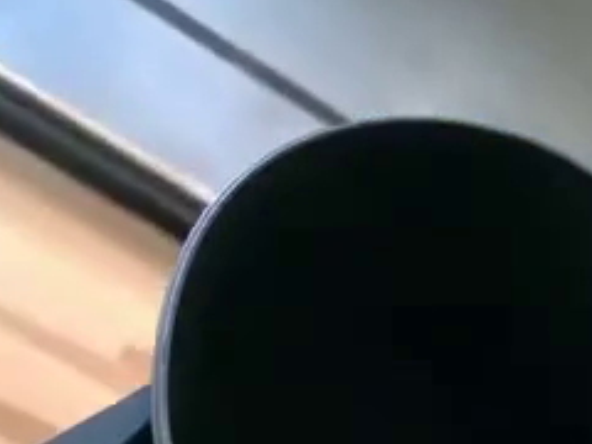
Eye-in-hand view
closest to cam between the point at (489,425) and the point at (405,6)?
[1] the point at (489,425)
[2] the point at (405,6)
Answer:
[1]
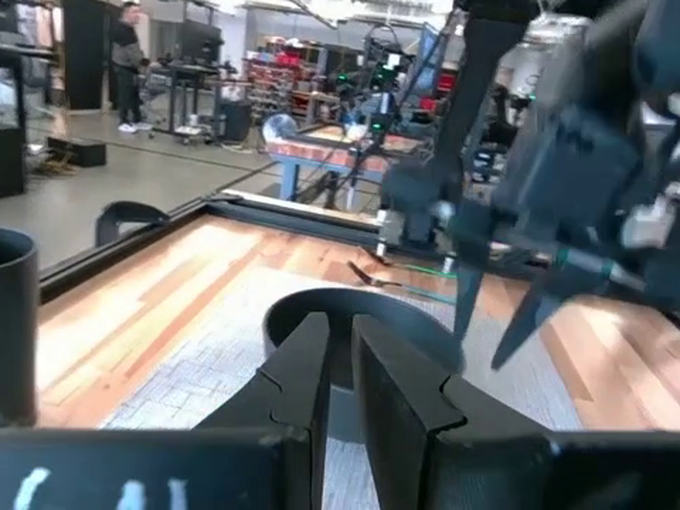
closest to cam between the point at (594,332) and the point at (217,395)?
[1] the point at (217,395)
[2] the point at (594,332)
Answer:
[1]
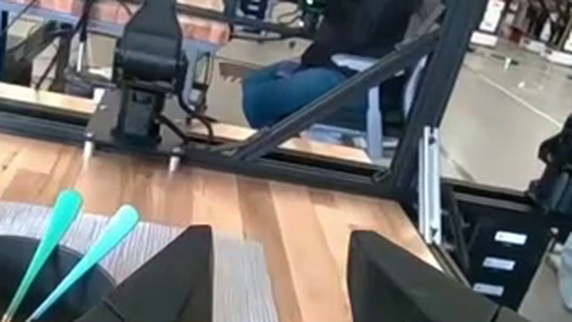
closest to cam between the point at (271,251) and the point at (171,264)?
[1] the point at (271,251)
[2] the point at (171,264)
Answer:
[2]
